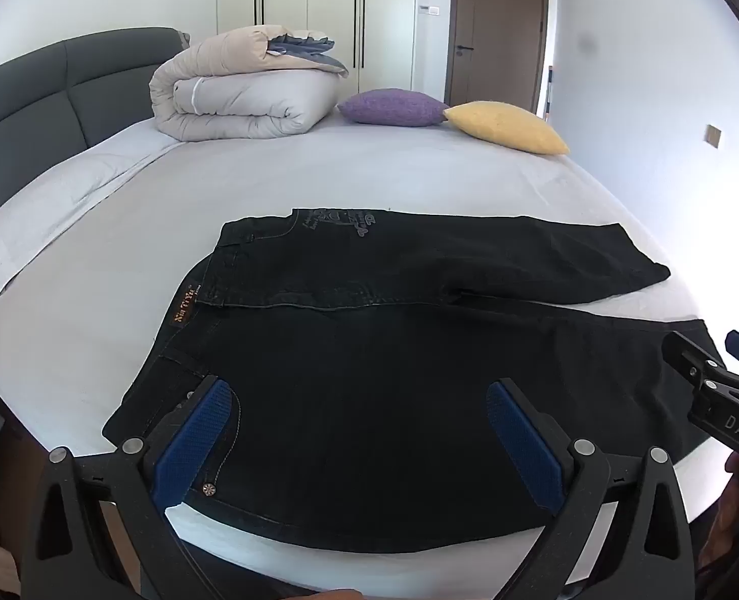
Q: Using depth, how far is point (483, 40) from point (245, 40)? A rough figure will do. Reply in plain English.
A: The distance from point (483, 40) to point (245, 40) is 2662 millimeters.
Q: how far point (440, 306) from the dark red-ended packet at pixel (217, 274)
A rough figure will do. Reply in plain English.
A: This image doesn't seem to have a dark red-ended packet in it.
Q: does the camera sit more than 600 millimeters from the yellow cushion at pixel (509, 126)
A: yep
